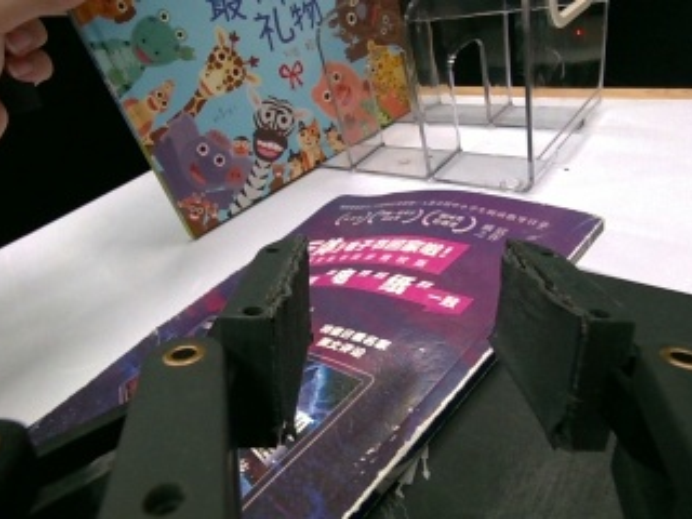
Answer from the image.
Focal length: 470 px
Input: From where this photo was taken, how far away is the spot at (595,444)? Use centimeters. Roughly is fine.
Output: Looks like 8cm.
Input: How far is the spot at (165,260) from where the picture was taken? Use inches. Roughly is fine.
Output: The camera is 15in from the spot at (165,260).
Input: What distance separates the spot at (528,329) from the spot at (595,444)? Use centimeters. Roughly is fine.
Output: About 2cm, straight-line.
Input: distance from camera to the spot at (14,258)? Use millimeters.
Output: About 449mm.
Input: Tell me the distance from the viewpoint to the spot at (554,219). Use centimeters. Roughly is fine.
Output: I'd estimate 20cm.
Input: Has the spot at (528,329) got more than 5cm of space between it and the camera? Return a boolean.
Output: true
